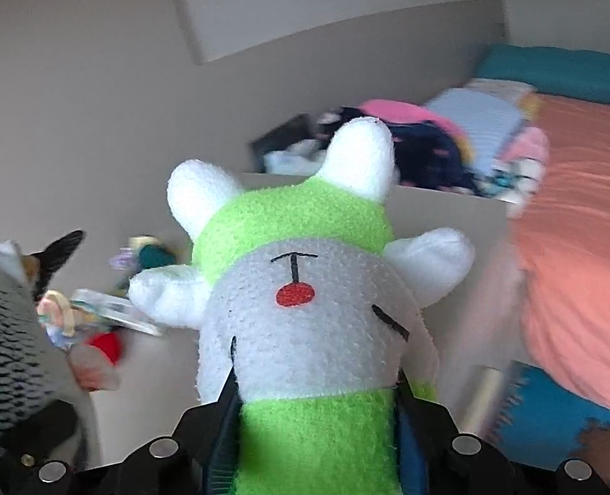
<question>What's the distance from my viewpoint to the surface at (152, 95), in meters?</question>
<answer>0.550 m, roughly.</answer>
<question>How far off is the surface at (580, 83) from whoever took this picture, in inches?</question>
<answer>51.2 in, roughly.</answer>
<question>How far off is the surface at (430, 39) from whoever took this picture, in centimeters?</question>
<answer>It's about 121.9 cm away.</answer>
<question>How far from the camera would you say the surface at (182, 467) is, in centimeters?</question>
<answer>I'd estimate 6.9 cm.</answer>
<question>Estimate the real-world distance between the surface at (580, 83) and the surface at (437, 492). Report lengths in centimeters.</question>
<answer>approx 190.9 cm</answer>
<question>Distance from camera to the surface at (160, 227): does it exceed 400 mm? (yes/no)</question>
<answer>Yes.</answer>
